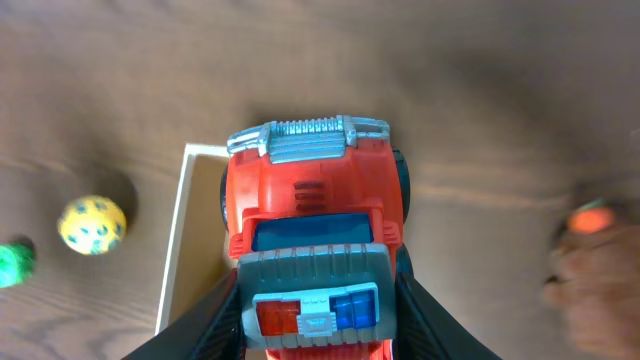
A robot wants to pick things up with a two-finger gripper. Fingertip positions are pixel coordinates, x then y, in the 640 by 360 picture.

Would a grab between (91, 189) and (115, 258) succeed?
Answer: Yes

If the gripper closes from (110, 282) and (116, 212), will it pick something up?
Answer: No

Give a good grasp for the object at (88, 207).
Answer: [[100, 188], [100, 262]]

